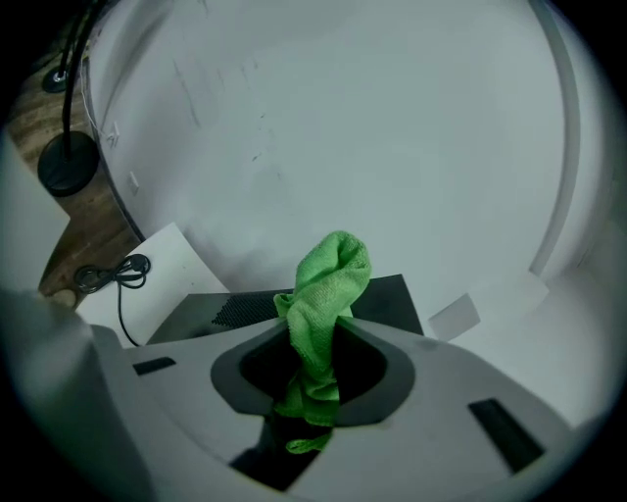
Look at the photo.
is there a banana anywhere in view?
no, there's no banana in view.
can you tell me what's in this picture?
a wrist or gripper camera view of a bunched-up green cloth at the gripper, with a plain pale surface behind it and a black cord off to the left.
Please tell me the depth of the green cloth at pixel x=328, y=278 as seen from the camera.
Approx. 10.9 centimeters
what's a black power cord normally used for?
supplying electricity to a device
